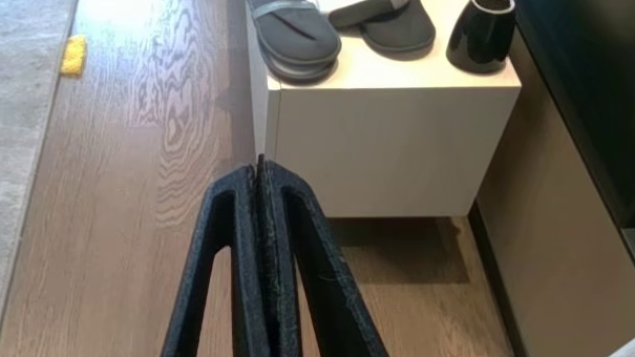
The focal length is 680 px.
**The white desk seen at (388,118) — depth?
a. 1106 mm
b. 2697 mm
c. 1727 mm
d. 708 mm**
a. 1106 mm

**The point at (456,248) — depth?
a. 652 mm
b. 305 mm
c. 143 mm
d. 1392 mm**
d. 1392 mm

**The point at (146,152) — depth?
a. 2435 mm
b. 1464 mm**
b. 1464 mm

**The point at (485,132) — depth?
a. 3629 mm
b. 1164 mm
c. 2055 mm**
b. 1164 mm

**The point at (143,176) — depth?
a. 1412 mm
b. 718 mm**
a. 1412 mm

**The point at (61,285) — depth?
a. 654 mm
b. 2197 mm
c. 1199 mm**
c. 1199 mm

